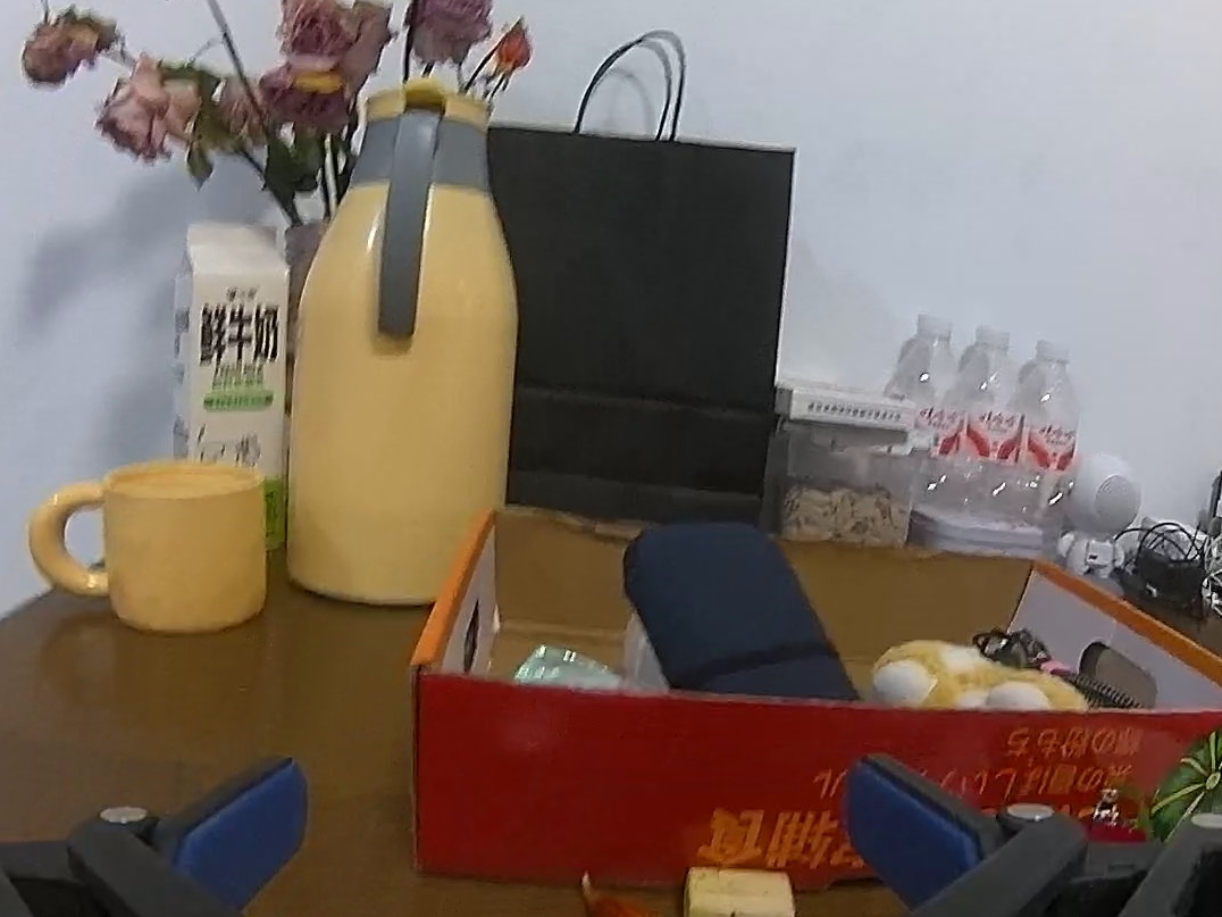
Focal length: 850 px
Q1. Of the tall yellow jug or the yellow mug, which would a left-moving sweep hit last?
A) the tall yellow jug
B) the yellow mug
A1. B) the yellow mug

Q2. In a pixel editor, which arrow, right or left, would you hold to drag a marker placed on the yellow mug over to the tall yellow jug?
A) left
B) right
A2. B) right

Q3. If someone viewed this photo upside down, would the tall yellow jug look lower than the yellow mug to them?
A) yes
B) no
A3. A) yes

